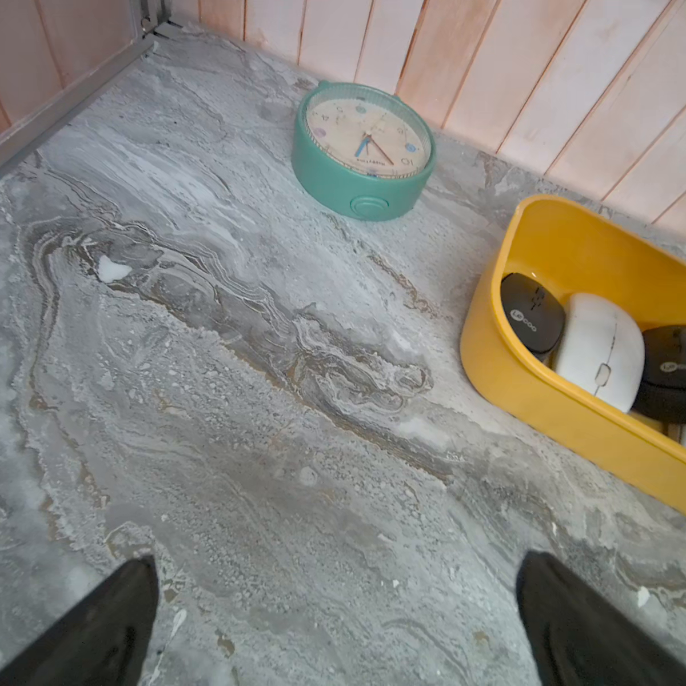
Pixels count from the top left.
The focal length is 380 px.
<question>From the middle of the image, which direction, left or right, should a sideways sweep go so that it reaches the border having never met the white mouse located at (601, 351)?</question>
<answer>left</answer>
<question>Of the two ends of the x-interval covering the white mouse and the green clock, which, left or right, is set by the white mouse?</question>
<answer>right</answer>
